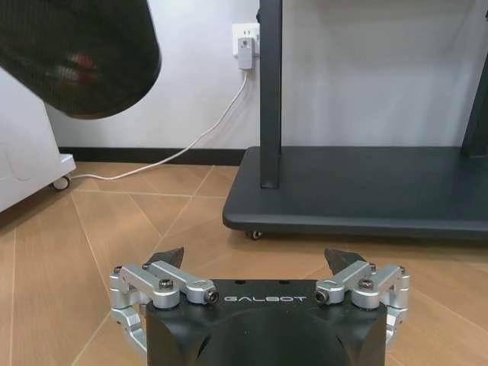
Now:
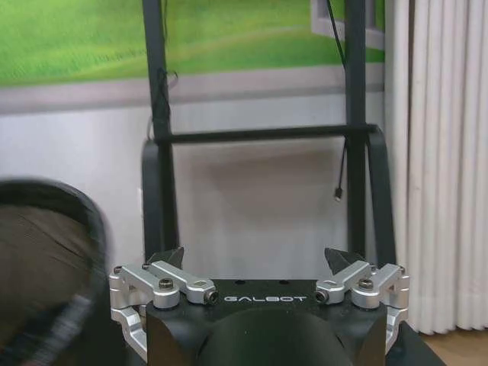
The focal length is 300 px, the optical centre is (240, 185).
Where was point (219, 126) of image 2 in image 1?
out of view
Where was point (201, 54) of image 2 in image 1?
out of view
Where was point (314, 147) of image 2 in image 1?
out of view
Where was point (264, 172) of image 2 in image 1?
[385, 0]
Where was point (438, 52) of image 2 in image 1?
out of view
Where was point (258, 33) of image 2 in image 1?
out of view
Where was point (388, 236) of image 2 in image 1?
out of view
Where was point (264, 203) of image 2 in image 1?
[377, 41]
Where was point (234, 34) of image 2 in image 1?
out of view
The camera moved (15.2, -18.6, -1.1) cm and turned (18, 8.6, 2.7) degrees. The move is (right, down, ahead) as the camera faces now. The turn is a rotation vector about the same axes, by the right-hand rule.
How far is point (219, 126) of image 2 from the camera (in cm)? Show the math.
In image 1: out of view, so can't triangulate
Estimated depth ≈ 91.9 cm
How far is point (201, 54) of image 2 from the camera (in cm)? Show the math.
In image 1: out of view, so can't triangulate
Estimated depth ≈ 89.2 cm
